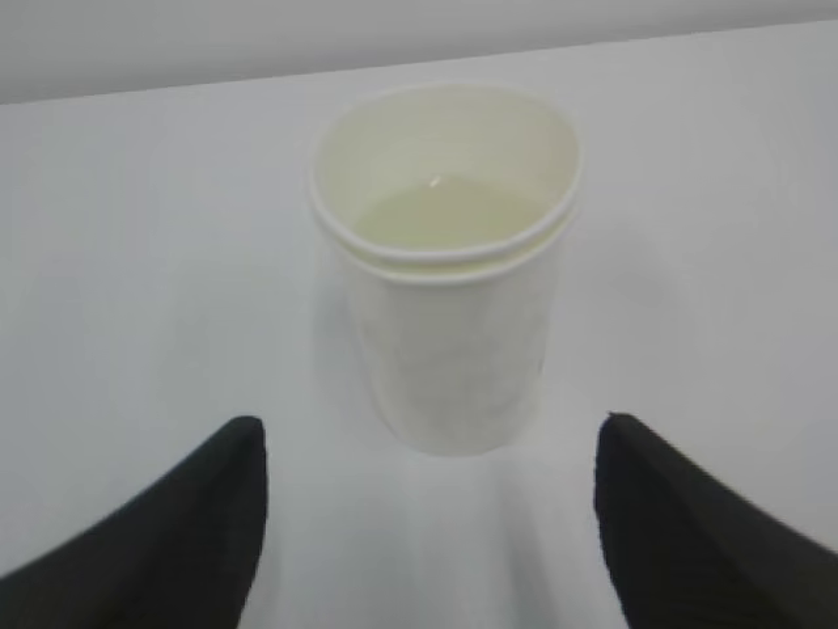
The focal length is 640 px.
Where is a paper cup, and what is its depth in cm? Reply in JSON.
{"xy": [445, 290], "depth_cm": 13.6}
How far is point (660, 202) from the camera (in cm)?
27.9
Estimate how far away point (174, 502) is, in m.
0.087
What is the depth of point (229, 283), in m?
0.261
